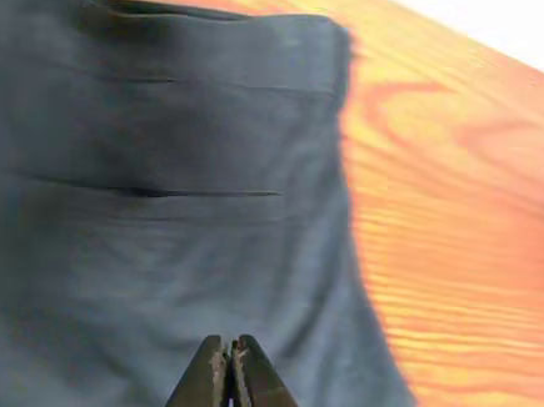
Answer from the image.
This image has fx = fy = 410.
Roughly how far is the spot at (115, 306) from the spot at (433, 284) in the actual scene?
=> That's roughly 8.7 inches.
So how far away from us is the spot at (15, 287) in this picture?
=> It's roughly 6.8 inches from the lens.
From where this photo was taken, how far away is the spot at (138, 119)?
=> Estimated at 8.6 inches.
